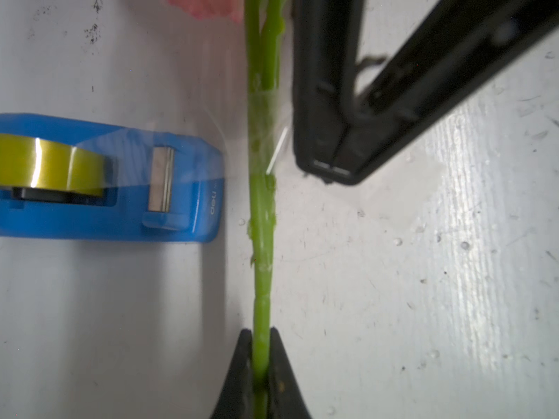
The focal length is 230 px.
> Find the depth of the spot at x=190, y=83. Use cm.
Approx. 14.0 cm.
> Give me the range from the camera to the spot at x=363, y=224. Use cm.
Approx. 12.6 cm.
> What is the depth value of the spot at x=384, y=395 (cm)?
Approx. 11.9 cm.
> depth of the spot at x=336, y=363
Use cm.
Approx. 12.1 cm.
